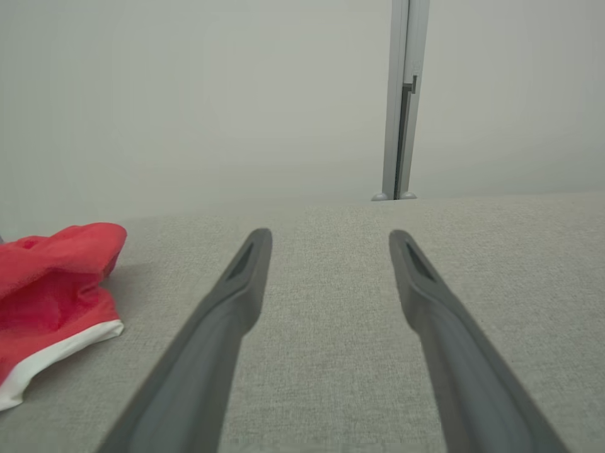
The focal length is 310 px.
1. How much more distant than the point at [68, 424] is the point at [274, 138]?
449mm
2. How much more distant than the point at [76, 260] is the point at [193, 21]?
310mm
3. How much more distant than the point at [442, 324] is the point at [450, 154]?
589mm
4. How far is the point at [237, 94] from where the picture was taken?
613mm
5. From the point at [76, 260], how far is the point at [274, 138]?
476mm
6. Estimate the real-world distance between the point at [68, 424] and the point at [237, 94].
560mm
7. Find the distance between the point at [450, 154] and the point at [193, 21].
571mm
